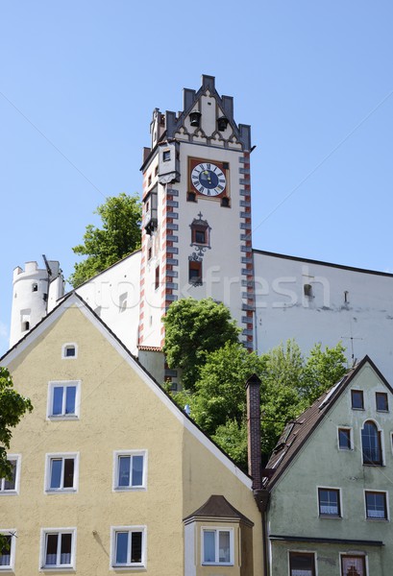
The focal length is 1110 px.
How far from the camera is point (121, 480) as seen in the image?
123ft

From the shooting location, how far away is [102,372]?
39.2 meters

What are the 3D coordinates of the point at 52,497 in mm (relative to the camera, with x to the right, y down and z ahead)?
(-4831, 7038, 37125)

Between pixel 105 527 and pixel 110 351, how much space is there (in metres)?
6.37

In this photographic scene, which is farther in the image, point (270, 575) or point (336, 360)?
point (336, 360)

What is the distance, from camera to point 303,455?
127 ft

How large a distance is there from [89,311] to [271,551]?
1074cm

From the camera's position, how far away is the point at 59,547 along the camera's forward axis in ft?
119

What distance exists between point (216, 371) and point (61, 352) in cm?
2394

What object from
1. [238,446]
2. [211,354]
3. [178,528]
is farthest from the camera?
[211,354]

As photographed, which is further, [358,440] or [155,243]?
[155,243]

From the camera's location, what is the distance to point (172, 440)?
37.9m

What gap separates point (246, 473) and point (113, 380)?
567 cm

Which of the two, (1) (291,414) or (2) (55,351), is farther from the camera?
(1) (291,414)

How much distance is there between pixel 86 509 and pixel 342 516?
874 cm

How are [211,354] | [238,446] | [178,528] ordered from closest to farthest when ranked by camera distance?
[178,528] → [238,446] → [211,354]

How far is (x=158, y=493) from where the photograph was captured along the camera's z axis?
37.1 m

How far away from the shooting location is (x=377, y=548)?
3775 centimetres

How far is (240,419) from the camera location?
2237 inches

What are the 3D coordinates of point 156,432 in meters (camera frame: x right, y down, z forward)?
(-1.39, 4.98, 38.12)

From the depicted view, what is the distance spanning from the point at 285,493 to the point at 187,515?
11.7ft

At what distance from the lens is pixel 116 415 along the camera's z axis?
126ft

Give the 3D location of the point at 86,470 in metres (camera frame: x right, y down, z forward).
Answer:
(-3.72, 6.21, 37.56)
